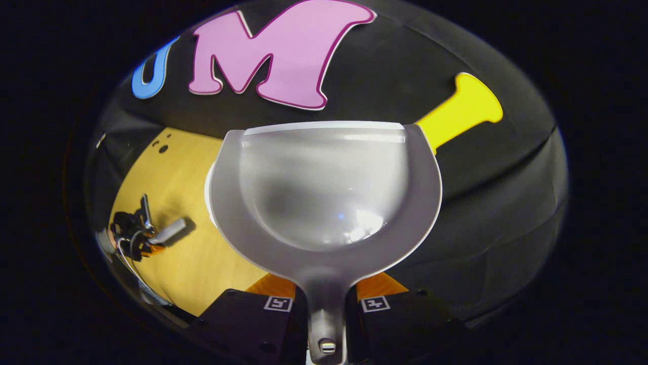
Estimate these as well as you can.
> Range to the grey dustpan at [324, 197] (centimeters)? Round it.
15 cm.
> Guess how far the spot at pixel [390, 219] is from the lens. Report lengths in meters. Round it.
0.14 m.
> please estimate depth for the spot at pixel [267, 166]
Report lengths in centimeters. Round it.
15 cm.
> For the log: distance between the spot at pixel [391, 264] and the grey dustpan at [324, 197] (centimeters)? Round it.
9 cm.
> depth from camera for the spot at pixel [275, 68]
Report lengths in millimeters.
230 mm.
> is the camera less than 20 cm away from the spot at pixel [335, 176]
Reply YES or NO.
YES.
